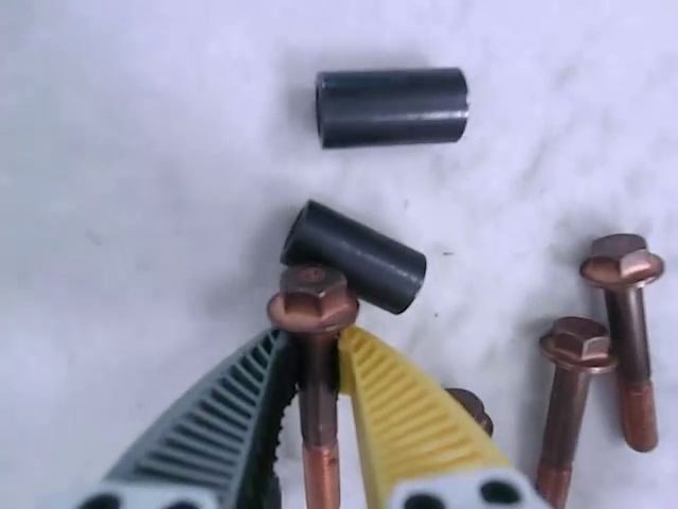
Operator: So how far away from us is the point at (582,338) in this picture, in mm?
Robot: 139 mm
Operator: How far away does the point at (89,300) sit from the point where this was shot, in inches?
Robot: 5.2 in
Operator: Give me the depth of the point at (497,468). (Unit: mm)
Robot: 81 mm
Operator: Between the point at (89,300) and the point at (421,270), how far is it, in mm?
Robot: 92 mm
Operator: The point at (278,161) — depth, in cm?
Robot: 13.0 cm
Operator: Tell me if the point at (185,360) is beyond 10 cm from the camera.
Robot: yes
